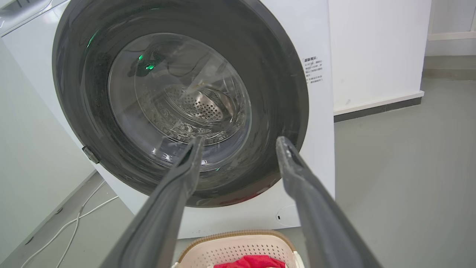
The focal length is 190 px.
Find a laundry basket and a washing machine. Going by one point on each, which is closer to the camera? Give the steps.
Laundry basket: at (220, 248), depth ≈ 51.1 cm
Washing machine: at (154, 73), depth ≈ 39.0 cm
Comparison: 39.0 < 51.1
Answer: washing machine
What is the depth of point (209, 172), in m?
0.442
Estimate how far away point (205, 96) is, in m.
0.425
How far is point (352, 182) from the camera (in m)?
0.669
